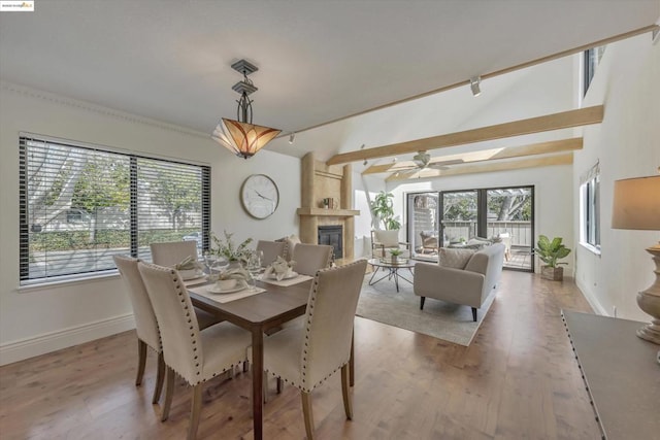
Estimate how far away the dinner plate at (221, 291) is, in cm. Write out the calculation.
Edge pixels: (207, 288), (245, 289)
Physical span ≈ 26.5 cm
Span in the image = √((245 − 207)² + (289 − 288)²) = 38 px
Focal length ≈ 270 px
Depth = focal length × physical span ÷ span in the image = 270 × 26.5 ÷ 38 = 188.3 cm
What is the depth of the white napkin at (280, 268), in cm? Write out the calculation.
Edge pixels: (263, 274), (297, 274)
Physical span ≈ 27.4 cm
Span in the image = 297 − 263 = 34 px
Depth = focal length × physical span ÷ span in the image = 270 × 27.4 ÷ 34 = 217.6 cm
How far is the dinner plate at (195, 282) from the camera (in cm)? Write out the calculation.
Edge pixels: (183, 284), (206, 279)
Physical span ≈ 19.0 cm
Span in the image = √((206 − 183)² + (284 − 279)²) = 24 px
Depth = focal length × physical span ÷ span in the image = 270 × 19.0 ÷ 24 = 213.8 cm
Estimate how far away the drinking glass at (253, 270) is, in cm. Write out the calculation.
Edge pixels: (254, 251), (254, 285)
Physical span ≈ 27.0 cm
Span in the image = 285 − 251 = 34 px
Depth = focal length × physical span ÷ span in the image = 270 × 27.0 ÷ 34 = 214.4 cm
